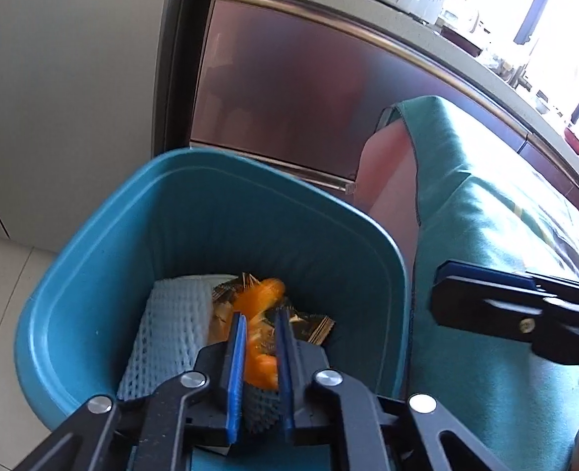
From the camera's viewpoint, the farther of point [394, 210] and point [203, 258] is point [394, 210].
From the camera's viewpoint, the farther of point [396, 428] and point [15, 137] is point [15, 137].
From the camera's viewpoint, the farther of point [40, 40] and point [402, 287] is point [40, 40].
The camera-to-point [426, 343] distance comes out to 15.6 centimetres.
